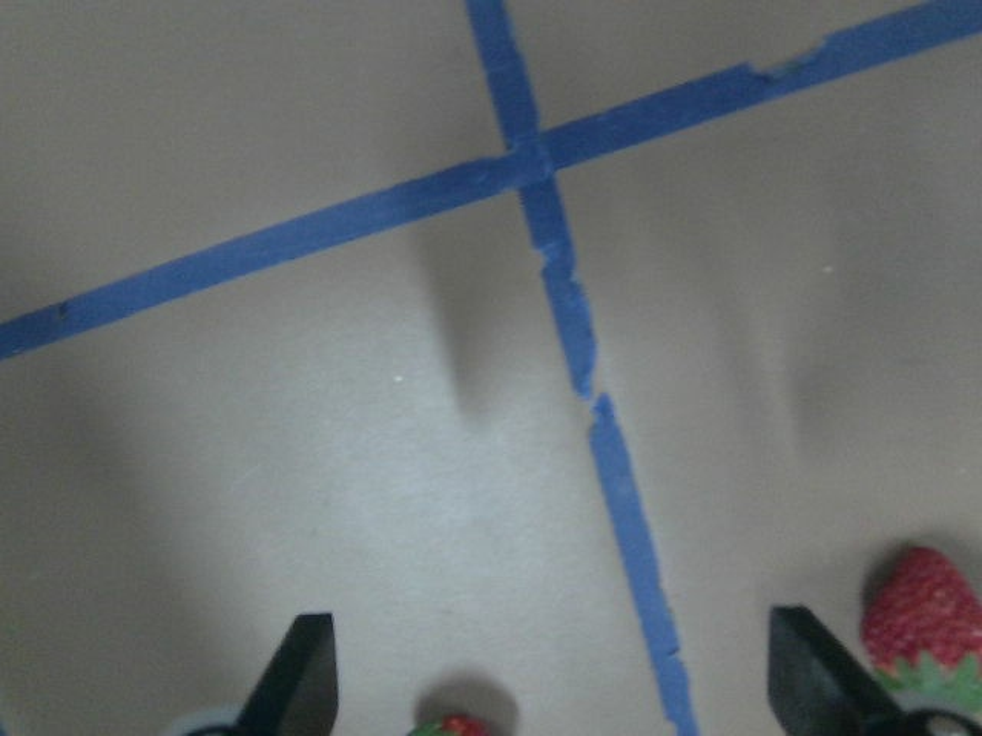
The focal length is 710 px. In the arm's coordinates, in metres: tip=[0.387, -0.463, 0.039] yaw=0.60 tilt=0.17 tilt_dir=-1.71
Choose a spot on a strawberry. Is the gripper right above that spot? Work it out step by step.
Strawberry: at (922, 621)
Where the gripper would land: (555, 536)
Gap right in the image ≈ 0.091 m
Gap up in the image ≈ -0.009 m
Image right, in the arm's axes = (cos(yaw), sin(yaw)) = (cos(0.60), sin(0.60)) = (0.825, 0.565)
Image up, in the arm's axes = (-sin(yaw), cos(yaw)) = (-0.565, 0.825)
Move = gap right * image right + gap up * image up = 0.091 * (0.825, 0.565) + (-0.009) * (-0.565, 0.825) = (0.080, 0.044) m
Goal = tip + move = (0.387, -0.463) + (0.080, 0.044) = (0.467, -0.419) m
Distance to move = sqrt(0.080^2 + 0.044^2) = 0.091 m
Lined up (within 0.02 m)? 0.091 >= 0.02, so no
